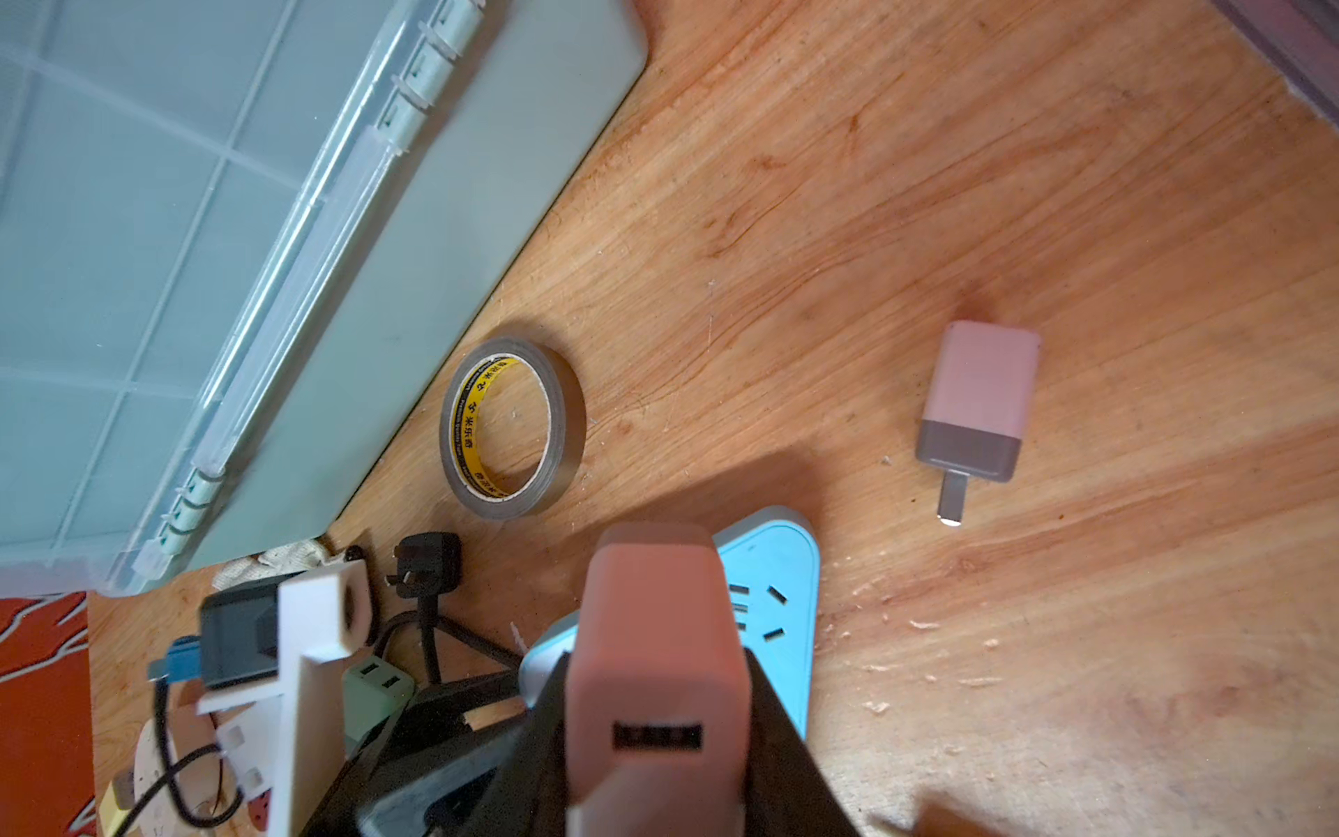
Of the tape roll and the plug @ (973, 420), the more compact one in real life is the plug.
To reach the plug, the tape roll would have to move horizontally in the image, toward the right.
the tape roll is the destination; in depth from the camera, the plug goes farther
